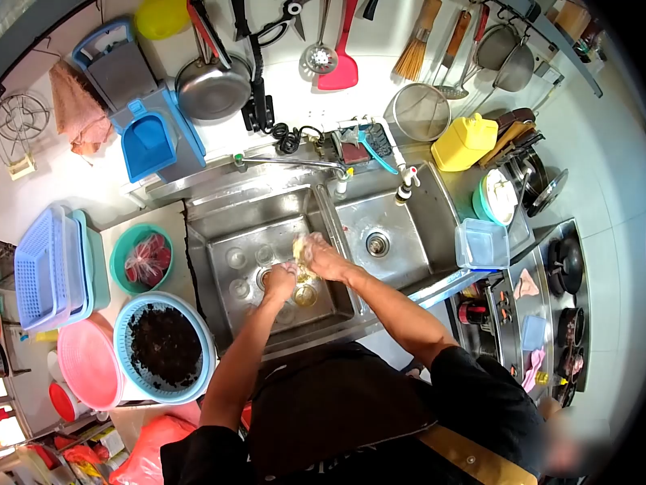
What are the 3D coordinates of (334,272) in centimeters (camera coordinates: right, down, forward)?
(2.5, 6.3, 51.7)

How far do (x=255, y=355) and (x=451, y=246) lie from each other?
89.9 cm

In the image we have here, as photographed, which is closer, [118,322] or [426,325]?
[426,325]

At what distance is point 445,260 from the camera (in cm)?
103.9

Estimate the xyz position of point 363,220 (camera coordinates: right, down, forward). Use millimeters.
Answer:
(186, -101, 1129)

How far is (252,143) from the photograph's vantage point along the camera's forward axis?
0.627 m

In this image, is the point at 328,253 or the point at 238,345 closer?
the point at 238,345

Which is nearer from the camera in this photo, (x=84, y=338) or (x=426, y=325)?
(x=426, y=325)

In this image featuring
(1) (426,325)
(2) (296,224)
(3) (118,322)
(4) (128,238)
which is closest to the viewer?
(1) (426,325)

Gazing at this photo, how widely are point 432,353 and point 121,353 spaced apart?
0.789 m

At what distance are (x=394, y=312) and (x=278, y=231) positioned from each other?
69.3 cm

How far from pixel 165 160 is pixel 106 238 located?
0.624 meters

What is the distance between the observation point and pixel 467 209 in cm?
90.3

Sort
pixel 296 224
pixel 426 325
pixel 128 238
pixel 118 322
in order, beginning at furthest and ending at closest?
pixel 296 224, pixel 128 238, pixel 118 322, pixel 426 325

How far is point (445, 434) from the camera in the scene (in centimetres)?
18.7

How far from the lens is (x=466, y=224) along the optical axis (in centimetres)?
79.1

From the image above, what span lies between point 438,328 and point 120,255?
0.838m

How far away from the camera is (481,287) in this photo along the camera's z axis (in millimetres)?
1200

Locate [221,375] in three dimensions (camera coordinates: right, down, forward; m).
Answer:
(-0.172, 0.237, 0.365)

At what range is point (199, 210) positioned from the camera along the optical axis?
2.397ft

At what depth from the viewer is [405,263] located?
1112 millimetres

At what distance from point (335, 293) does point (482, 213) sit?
693 millimetres

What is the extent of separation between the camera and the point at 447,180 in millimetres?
925
